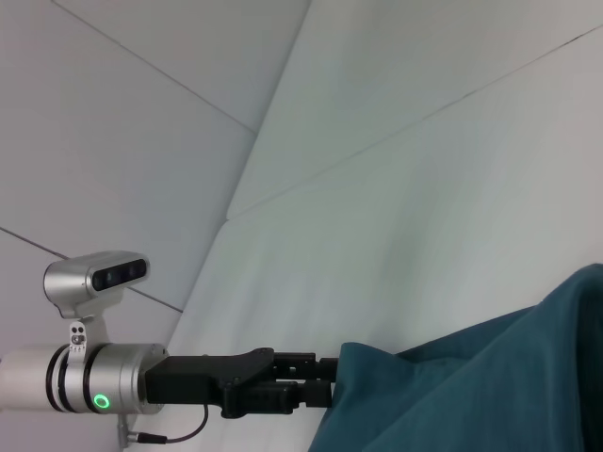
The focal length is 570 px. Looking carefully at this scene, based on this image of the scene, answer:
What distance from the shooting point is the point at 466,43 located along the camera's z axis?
0.603 meters

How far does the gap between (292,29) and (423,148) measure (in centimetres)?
73.6

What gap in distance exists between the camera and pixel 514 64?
1.683 ft

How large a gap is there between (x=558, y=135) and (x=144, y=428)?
0.726 m

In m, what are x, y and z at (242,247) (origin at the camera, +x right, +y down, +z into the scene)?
(-0.100, 0.029, 0.892)

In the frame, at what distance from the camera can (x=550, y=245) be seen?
0.381 meters

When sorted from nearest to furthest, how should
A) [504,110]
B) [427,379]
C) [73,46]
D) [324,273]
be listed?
[427,379]
[504,110]
[324,273]
[73,46]

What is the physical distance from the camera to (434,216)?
0.504 metres

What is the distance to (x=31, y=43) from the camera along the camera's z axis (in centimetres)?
92.3

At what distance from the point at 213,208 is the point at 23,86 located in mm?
364

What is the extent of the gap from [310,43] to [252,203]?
1.199 ft

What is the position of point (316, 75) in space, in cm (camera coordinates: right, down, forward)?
(1.6, -26.4, 98.6)

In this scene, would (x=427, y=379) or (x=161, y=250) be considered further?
(x=161, y=250)

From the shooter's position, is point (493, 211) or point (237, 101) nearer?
point (493, 211)

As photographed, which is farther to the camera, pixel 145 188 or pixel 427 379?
pixel 145 188

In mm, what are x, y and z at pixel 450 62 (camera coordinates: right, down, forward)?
(153, -177, 612)

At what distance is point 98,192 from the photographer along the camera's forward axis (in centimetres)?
94.9

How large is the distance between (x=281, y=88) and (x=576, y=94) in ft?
2.548

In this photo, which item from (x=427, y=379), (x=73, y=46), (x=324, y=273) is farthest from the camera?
(x=73, y=46)

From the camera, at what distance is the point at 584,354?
0.278m

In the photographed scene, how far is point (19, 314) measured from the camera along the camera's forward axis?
0.860m

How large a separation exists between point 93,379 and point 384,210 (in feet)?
1.018

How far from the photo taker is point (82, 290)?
43.2cm
